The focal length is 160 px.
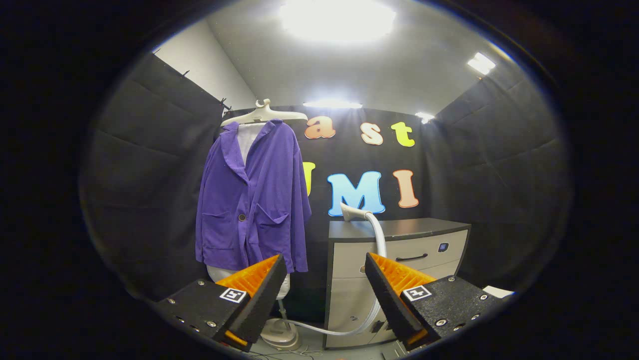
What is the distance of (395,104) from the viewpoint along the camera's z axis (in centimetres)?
263.4

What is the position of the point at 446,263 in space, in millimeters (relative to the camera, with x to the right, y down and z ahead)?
(427, 310, 389)

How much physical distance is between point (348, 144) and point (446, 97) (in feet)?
9.08

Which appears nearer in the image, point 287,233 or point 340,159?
point 287,233

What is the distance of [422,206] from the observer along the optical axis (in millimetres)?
975

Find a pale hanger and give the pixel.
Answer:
(263, 115)

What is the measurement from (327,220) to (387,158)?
0.63 metres

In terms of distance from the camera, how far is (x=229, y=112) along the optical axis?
1.17 metres

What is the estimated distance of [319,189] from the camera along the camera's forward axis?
1040mm

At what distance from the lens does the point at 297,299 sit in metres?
0.83

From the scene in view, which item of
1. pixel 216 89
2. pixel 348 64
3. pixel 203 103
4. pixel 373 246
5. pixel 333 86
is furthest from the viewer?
pixel 333 86

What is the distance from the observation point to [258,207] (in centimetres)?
44.8

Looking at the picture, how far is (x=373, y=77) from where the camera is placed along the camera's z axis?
1.99 meters

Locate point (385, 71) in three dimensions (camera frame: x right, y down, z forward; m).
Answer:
(0.936, -2.032, 1.790)

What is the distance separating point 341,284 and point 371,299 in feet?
0.43

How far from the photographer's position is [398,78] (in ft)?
6.19

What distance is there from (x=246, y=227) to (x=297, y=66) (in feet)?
8.71
